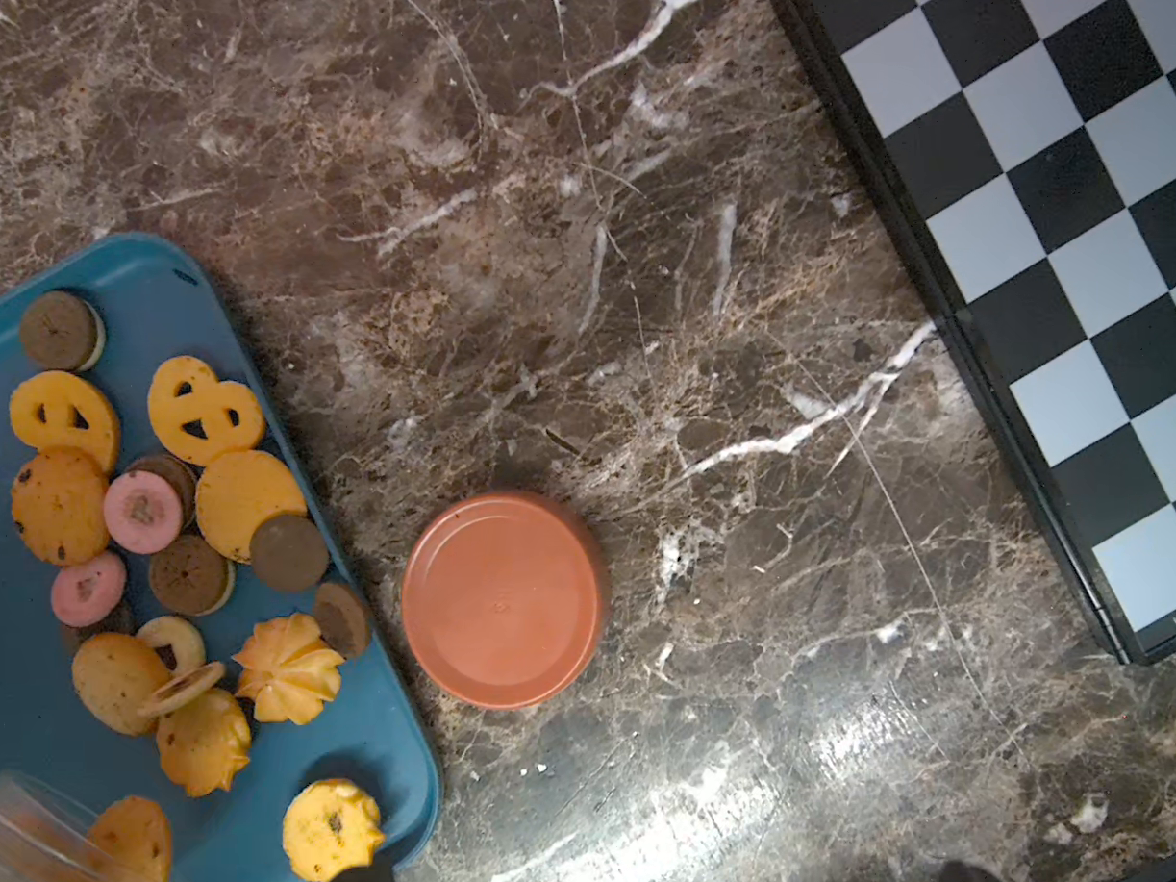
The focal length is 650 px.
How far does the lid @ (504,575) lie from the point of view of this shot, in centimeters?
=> 25.4 cm.
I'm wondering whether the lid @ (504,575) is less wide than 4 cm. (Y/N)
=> N.
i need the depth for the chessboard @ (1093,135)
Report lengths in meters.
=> 0.233 m.
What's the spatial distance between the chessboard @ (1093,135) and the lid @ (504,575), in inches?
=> 10.4 in.
